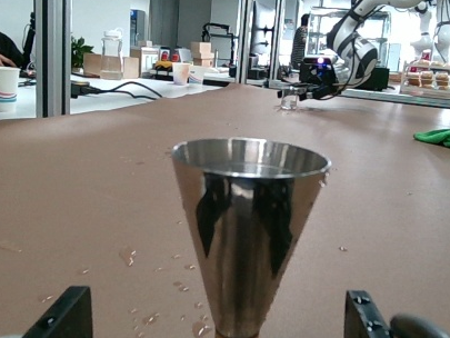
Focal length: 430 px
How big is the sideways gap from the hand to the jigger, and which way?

About 1.1 cm right.

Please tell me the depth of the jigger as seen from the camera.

10.8 cm or so.

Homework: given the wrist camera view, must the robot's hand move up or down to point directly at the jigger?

Go up.

